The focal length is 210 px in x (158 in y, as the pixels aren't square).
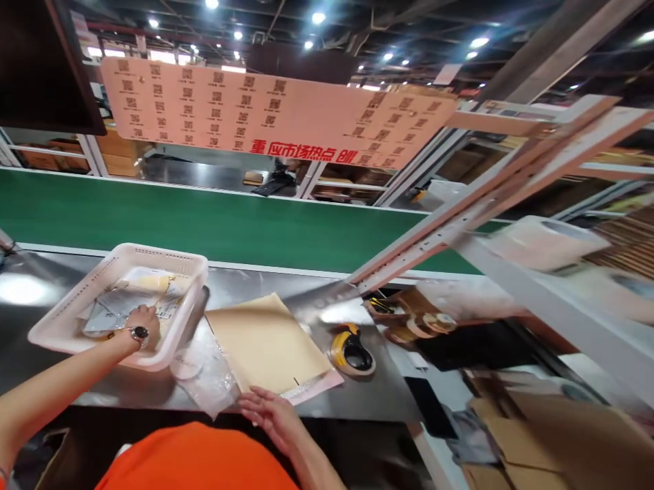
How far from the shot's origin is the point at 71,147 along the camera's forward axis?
0.987 meters

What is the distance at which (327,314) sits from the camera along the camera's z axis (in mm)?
898

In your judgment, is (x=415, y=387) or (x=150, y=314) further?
(x=415, y=387)

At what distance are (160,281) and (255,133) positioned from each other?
636mm

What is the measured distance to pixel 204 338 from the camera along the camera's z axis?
587mm

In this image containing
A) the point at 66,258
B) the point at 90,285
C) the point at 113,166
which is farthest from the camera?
the point at 113,166

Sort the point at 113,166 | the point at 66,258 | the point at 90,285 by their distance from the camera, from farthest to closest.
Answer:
the point at 113,166 → the point at 66,258 → the point at 90,285

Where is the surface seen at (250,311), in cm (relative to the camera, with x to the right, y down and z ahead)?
(-23.9, 29.8, 69.0)

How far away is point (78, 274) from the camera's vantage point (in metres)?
0.548

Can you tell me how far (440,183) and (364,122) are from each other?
257.0cm

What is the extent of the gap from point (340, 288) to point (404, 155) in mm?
735

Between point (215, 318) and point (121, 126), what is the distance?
2.337 feet

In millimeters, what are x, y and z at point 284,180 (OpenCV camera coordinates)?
(-338, -733, 1880)

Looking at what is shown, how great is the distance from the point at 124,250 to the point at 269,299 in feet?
1.837

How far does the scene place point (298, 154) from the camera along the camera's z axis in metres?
0.466

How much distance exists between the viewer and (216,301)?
0.698m

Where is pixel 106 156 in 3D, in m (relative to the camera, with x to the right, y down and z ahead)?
(-1.391, -0.805, 0.982)

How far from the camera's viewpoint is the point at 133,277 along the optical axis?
545mm

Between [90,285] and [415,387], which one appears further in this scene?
[415,387]

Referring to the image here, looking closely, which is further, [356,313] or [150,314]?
[356,313]

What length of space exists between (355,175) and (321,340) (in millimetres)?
1662

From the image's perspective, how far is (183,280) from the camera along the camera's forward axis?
637 mm

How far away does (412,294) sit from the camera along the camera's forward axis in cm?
111.5
